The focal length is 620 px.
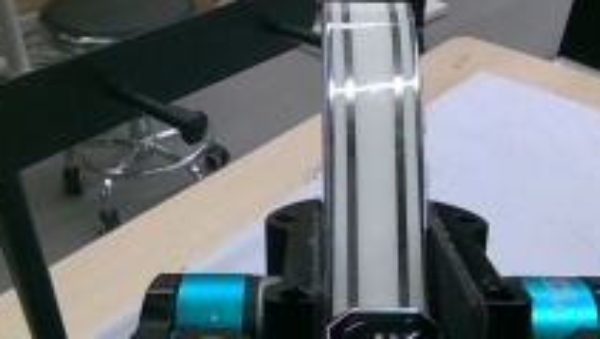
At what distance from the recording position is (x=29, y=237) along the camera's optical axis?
19.3 cm

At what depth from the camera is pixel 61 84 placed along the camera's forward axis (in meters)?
0.173

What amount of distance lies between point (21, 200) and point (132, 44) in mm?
57

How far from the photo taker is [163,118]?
0.168m

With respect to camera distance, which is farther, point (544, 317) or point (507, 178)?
point (507, 178)

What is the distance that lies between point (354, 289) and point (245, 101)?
6.192 feet

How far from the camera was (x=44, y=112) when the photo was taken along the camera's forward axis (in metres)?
0.172

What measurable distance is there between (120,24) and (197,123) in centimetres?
111.0

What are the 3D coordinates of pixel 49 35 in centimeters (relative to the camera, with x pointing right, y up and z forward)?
(-47.5, 25.1, 120.3)

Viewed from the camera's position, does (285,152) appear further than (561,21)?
No

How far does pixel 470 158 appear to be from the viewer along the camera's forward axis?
19.68 inches

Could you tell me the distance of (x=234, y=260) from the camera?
15.47 inches

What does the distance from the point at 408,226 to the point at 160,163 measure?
4.929 ft

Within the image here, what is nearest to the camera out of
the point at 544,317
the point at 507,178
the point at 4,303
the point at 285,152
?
the point at 544,317

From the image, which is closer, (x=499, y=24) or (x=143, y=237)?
(x=143, y=237)

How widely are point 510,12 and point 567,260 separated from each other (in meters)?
2.462

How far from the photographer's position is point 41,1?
2.412 meters

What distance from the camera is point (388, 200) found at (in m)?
0.088

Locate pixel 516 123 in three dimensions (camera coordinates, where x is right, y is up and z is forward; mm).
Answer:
(191, 39, 549)

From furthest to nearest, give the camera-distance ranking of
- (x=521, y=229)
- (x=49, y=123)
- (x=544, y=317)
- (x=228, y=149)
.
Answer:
(x=228, y=149) → (x=521, y=229) → (x=49, y=123) → (x=544, y=317)

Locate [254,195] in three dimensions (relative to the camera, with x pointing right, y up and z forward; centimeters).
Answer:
(-3.5, -2.1, 48.1)

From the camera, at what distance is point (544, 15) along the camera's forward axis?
2.639 m
